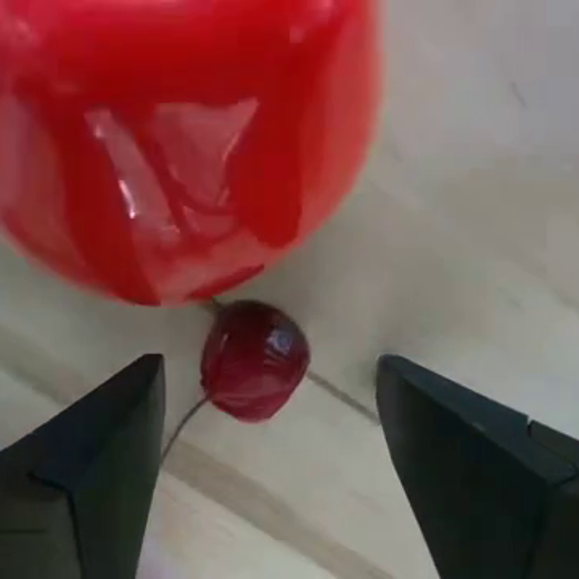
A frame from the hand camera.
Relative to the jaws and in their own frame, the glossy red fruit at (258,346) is 7 millimetres to the left, 13 millimetres up and 11 millimetres back.
